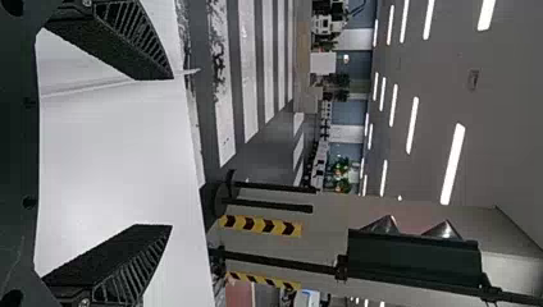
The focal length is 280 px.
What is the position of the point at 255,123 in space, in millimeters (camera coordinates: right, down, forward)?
(-213, -379, 3666)

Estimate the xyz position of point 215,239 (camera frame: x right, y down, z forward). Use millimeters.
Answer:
(-527, 830, 2619)

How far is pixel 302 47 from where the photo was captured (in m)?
6.85

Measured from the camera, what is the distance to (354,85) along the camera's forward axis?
13819mm

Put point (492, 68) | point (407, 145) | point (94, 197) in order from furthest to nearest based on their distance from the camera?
point (407, 145), point (492, 68), point (94, 197)

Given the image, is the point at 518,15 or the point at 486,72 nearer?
the point at 518,15

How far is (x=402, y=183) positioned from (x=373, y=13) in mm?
9699

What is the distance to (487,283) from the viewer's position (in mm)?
1477

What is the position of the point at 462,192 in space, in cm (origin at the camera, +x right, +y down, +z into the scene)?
(243.8, 51.6, 351.1)

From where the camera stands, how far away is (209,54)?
7.460 feet

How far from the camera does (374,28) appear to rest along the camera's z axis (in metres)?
12.92

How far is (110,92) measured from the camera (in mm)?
385

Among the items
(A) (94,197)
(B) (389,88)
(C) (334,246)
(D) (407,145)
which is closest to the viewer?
(A) (94,197)

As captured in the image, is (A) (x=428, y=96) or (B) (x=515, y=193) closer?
(B) (x=515, y=193)

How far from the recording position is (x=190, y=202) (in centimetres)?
62.3

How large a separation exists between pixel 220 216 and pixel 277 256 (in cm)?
64.8

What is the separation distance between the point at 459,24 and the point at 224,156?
3.88 meters

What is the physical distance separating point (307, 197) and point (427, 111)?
3.44m

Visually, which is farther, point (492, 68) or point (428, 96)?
point (428, 96)

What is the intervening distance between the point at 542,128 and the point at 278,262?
7.922 feet

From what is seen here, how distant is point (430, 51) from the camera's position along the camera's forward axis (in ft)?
16.86

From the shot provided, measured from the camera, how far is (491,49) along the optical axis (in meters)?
3.08

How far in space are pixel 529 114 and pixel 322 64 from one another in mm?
6401
